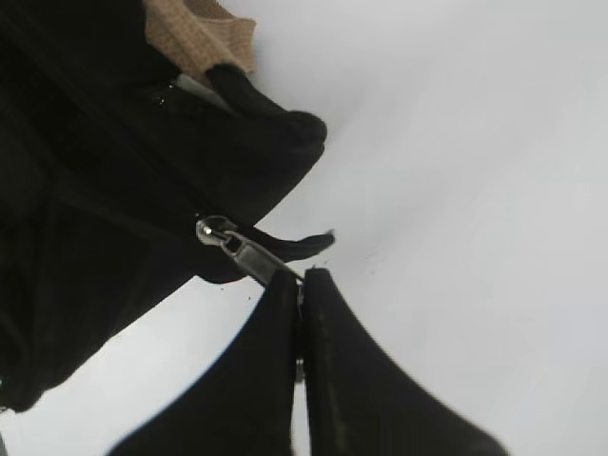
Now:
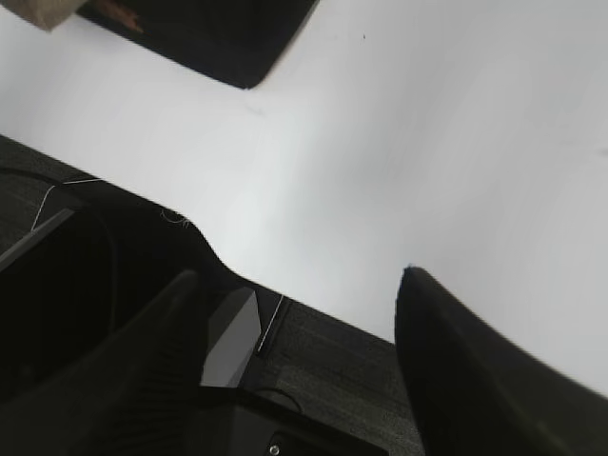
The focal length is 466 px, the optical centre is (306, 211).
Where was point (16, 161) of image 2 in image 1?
out of view
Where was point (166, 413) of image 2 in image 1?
on the gripper
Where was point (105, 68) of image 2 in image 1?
out of view
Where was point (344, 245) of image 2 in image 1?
out of view
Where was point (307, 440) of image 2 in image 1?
out of view
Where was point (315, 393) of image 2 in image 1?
out of view
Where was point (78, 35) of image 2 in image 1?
out of view
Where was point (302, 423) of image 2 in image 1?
out of view
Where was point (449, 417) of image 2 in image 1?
on the gripper
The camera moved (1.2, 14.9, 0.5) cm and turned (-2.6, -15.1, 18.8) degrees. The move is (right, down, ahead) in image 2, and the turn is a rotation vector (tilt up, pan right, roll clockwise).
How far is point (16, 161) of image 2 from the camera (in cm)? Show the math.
Same point in image 1: out of view, so can't triangulate
Depth ≈ 108.3 cm
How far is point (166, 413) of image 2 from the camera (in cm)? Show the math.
Same point in image 1: it moves with the camera, so can't triangulate
Depth ≈ 9.2 cm
